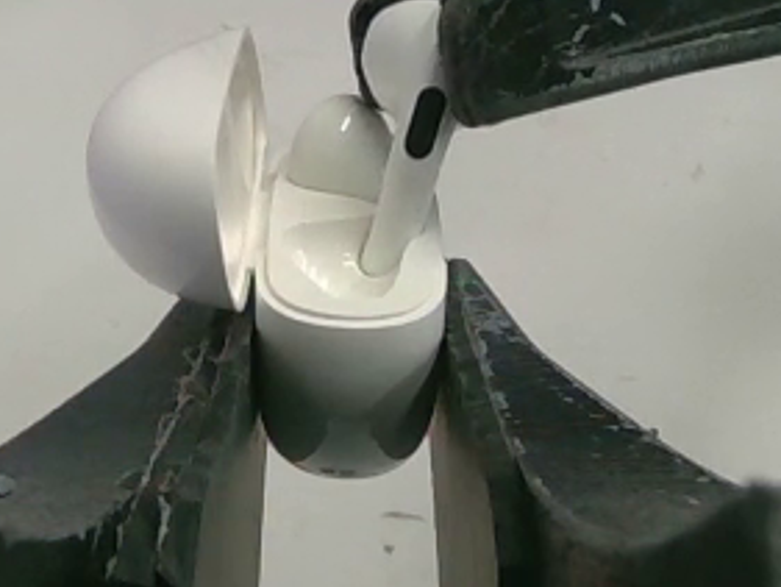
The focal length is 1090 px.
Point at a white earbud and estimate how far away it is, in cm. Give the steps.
Location: (401, 65)
Edge pixels: (405, 252), (408, 1)
Span in pixels = √((408 - 405)² + (252 - 1)²) = 251 px
Real span ≈ 2.9 cm
Depth = focal length · real span / span in pixels = 1090 · 2.9 / 251 = 12.6 cm
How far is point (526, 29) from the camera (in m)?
0.116
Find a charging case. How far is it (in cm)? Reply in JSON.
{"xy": [229, 226], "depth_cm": 12.0}
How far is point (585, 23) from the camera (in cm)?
11.8
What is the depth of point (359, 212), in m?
0.132
